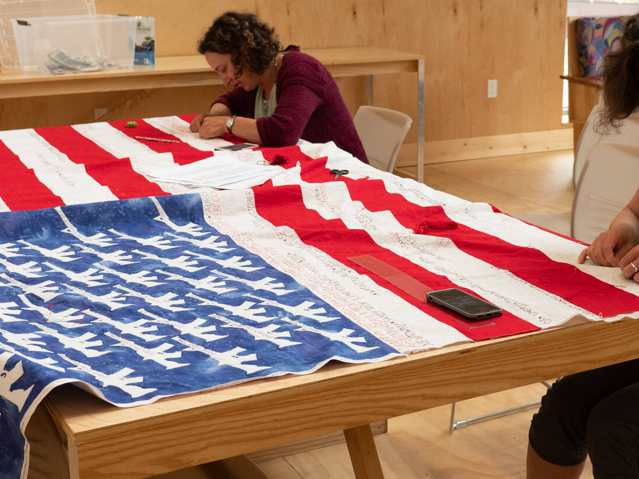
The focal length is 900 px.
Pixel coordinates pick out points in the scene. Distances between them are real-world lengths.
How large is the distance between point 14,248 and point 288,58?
4.86 feet

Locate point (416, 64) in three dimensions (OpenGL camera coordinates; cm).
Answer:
(50, 91, -466)

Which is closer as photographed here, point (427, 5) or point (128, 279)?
point (128, 279)

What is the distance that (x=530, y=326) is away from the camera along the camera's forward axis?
120cm

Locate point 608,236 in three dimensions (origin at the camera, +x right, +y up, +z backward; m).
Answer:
(0.47, 0.00, -1.46)

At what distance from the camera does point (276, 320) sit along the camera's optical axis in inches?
48.6

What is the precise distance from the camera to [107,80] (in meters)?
4.00

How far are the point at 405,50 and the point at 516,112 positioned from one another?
900 mm

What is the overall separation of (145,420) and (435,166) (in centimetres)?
454

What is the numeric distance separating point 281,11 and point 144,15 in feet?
2.41

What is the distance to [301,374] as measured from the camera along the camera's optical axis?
3.47 feet

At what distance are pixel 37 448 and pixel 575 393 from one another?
922 mm

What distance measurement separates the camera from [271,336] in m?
1.17

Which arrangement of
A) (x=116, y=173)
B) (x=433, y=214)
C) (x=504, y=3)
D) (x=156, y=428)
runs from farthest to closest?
(x=504, y=3) > (x=116, y=173) > (x=433, y=214) > (x=156, y=428)

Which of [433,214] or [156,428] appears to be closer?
[156,428]

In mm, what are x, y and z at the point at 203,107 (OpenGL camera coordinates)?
(-617, 705, -4805)

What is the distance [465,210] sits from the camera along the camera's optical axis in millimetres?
1774

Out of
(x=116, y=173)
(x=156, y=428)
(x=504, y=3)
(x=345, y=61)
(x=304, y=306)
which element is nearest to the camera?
(x=156, y=428)

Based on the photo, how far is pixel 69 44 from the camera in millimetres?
4058

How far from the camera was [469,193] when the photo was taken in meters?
4.66

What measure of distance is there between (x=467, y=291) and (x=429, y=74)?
13.5 feet

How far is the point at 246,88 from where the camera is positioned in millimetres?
3009

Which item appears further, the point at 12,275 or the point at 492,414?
the point at 492,414
